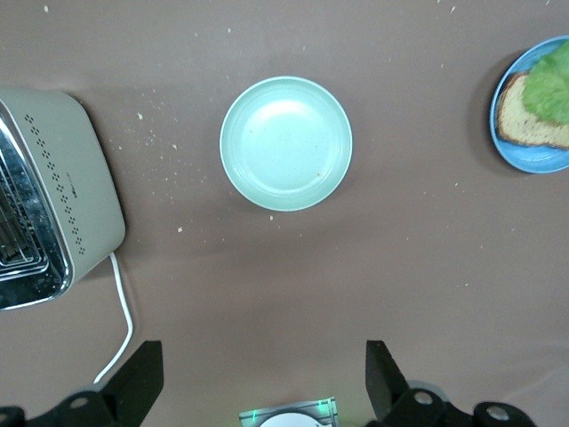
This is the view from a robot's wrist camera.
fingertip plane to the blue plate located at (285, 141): 38.2 cm
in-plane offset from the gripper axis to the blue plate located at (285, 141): right: 0.7 cm; up: 14.5 cm
